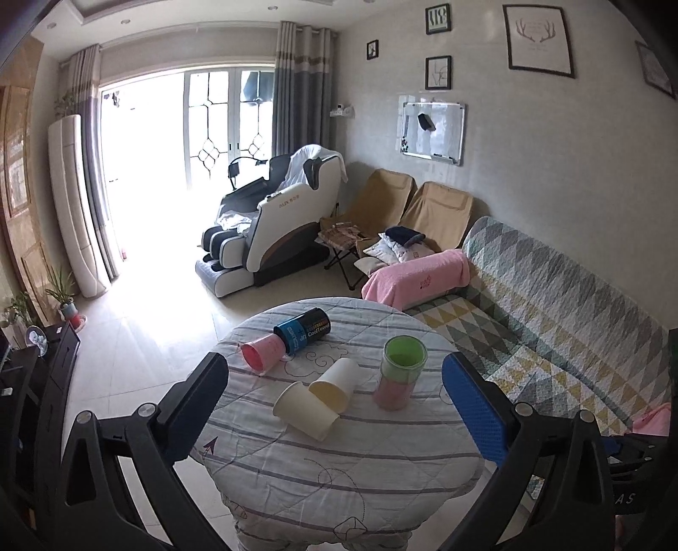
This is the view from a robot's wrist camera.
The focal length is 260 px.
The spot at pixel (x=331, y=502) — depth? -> 26.3cm
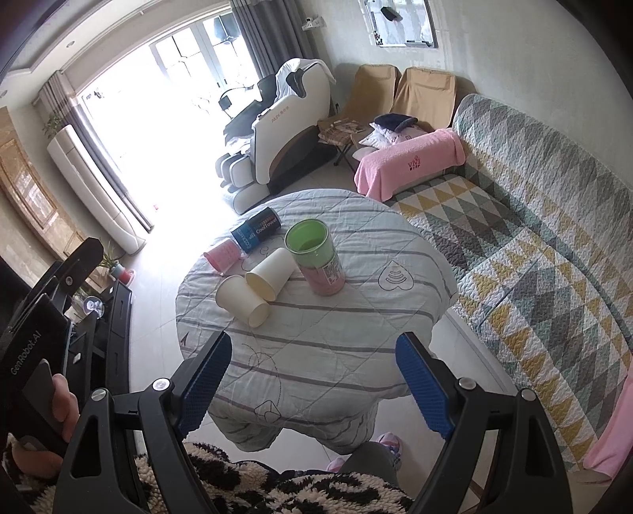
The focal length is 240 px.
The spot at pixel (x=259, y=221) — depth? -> 53.8cm
